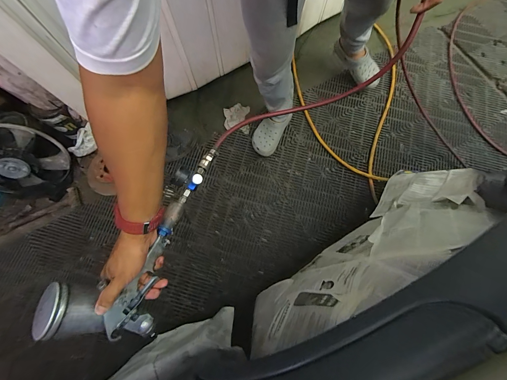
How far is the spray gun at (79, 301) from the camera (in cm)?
44.6
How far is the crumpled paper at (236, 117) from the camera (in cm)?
122.2
